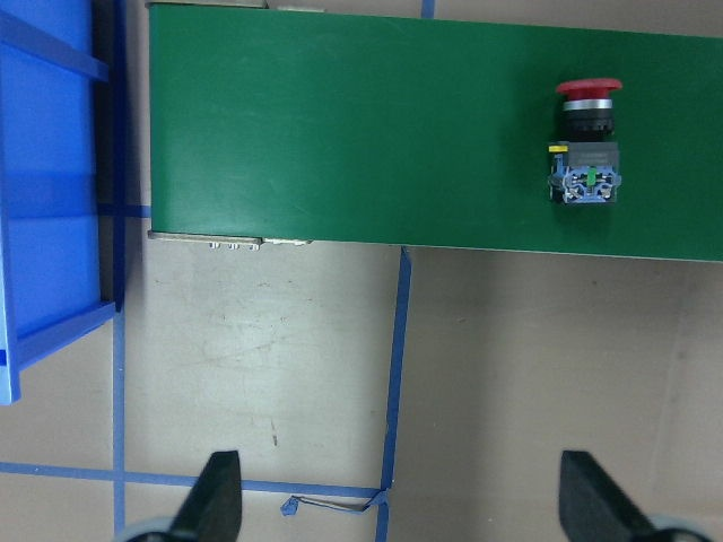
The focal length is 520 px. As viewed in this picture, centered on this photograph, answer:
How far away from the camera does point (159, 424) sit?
1.513ft

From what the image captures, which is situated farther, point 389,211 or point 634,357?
point 634,357

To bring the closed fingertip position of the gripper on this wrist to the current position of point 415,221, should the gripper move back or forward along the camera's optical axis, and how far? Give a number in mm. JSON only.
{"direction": "forward", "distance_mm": 205}

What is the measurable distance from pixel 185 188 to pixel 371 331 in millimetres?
190

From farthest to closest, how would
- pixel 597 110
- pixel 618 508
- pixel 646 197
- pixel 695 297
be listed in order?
pixel 695 297
pixel 646 197
pixel 597 110
pixel 618 508

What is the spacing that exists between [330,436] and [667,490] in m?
0.309

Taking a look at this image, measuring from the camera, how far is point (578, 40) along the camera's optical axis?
0.348 metres

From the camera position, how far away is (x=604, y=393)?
458 mm

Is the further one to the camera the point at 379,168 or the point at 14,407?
the point at 14,407

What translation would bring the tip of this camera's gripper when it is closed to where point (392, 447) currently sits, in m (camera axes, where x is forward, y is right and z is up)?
(0.304, 0.013, -0.097)

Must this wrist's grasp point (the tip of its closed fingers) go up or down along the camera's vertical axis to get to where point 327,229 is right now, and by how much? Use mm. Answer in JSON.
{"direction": "up", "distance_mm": 88}

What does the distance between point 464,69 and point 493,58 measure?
20 mm

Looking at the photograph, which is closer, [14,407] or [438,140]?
[438,140]

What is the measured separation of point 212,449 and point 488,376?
0.252m

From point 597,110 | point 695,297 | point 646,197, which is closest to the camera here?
point 597,110

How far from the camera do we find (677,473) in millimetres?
470

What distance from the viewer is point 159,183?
36.0 cm

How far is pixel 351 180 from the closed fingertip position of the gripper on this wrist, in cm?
23.6

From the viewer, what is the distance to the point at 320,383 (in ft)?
1.495

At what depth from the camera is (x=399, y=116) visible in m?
0.356

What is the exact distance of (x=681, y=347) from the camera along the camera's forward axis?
0.452 metres

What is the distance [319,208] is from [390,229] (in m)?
0.052

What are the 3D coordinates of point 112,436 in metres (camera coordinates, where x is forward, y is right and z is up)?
(0.463, -0.223, -0.144)

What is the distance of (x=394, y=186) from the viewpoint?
0.362 m

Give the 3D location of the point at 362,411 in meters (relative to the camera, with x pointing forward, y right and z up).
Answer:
(0.460, -0.002, -0.122)

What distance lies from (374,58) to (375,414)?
0.290 metres

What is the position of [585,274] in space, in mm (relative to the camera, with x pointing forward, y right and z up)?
(441, 186, -1)
